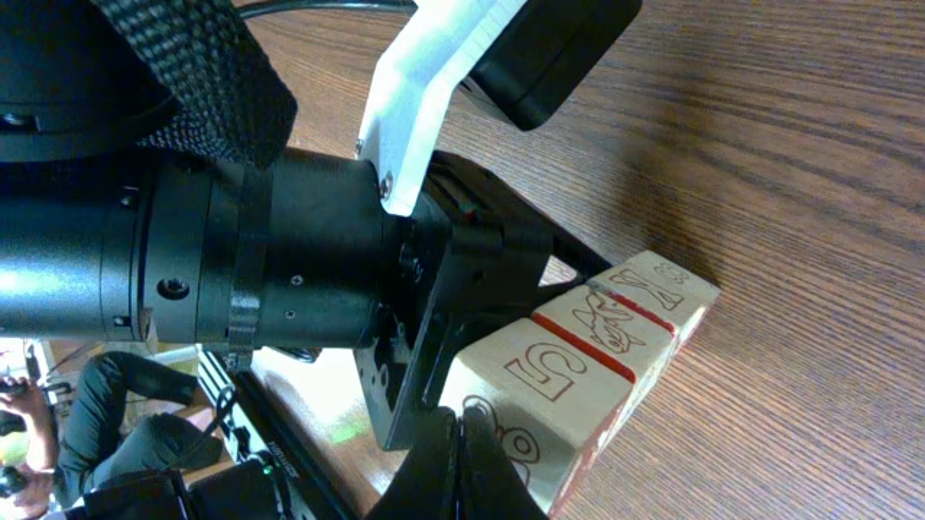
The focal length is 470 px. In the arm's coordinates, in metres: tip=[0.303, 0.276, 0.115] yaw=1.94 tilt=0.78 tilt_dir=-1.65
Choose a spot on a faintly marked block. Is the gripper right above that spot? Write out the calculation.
Faintly marked block: pixel (656, 288)
Spot straight below the gripper: (670, 318)
Gap right in the picture ~ 0.007 m (measured parallel to the ground, though from here the point appears left of the landing spot)
Gap up in the picture ~ 0.019 m
Picture right, in the arm's axes = (cos(yaw), sin(yaw)) = (cos(1.94), sin(1.94)) = (-0.361, 0.933)
Picture up, in the arm's axes = (-sin(yaw), cos(yaw)) = (-0.933, -0.361)
Move = gap right * picture right + gap up * picture up = 0.007 * (-0.361, 0.933) + 0.019 * (-0.933, -0.361) = (-0.020, 0.000) m
Target = tip + move = (0.303, 0.276) + (-0.020, 0.000) = (0.283, 0.276) m
Distance to move = sqrt((-0.020)**2 + 0.000**2) = 0.02000 m
Lined up (within 0.02 m)? 0.02000 >= 0.02, so no
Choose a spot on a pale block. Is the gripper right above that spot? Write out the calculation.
Pale block: pixel (551, 396)
Spot straight below the gripper: (670, 318)
Gap right in the picture ~ 0.015 m (measured parallel to the ground, though from here the point appears left of the landing spot)
Gap up in the picture ~ 0.008 m (measured parallel to the ground, though from here the point appears below the landing spot)
Picture right, in the arm's axes = (cos(yaw), sin(yaw)) = (cos(1.94), sin(1.94)) = (-0.361, 0.933)
Picture up, in the arm's axes = (-sin(yaw), cos(yaw)) = (-0.933, -0.361)
Move = gap right * picture right + gap up * picture up = 0.015 * (-0.361, 0.933) + 0.008 * (-0.933, -0.361) = (-0.013, 0.011) m
Target = tip + move = (0.303, 0.276) + (-0.013, 0.011) = (0.290, 0.287) m
Distance to move = sqrt((-0.013)**2 + 0.011**2) = 0.017 m
Lined up (within 0.02 m)? 0.017 < 0.02, so yes
